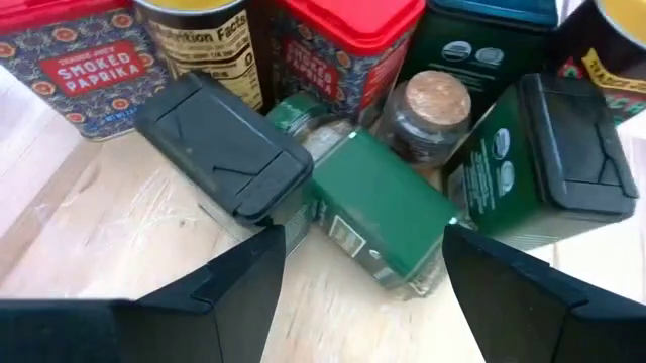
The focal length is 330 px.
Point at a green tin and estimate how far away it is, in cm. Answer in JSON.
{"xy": [382, 214], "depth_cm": 13.7}
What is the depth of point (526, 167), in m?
0.117
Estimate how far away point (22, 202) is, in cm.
16.7
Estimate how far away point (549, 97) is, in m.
0.122
